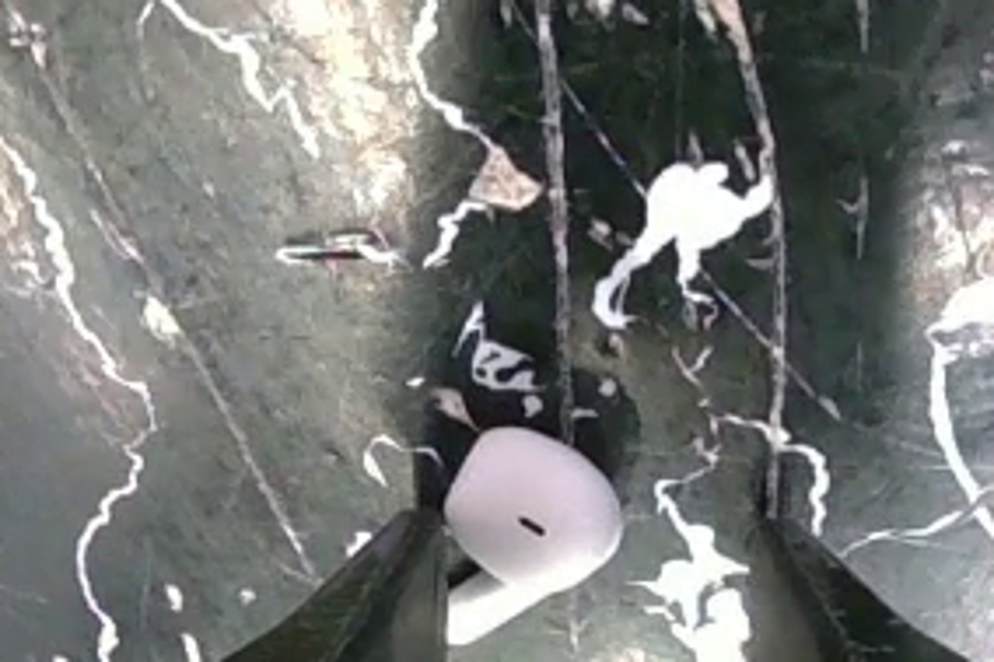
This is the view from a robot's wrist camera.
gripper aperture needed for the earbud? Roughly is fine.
2 centimeters
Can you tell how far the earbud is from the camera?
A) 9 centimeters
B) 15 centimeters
B) 15 centimeters
